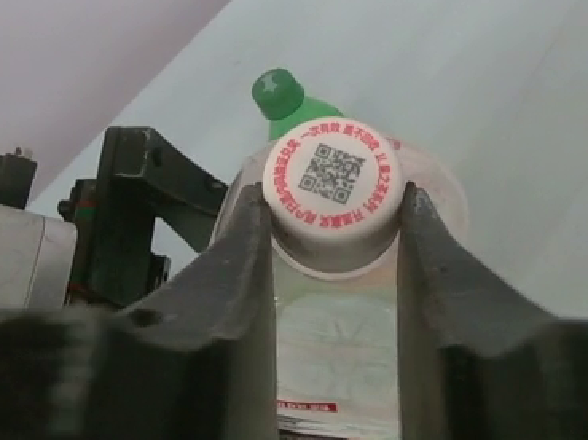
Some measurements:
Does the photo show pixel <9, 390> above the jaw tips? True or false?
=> False
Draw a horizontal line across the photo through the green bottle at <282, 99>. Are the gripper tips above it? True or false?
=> False
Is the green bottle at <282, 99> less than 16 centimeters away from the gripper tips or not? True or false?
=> False
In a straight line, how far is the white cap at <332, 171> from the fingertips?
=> 1.9 centimeters
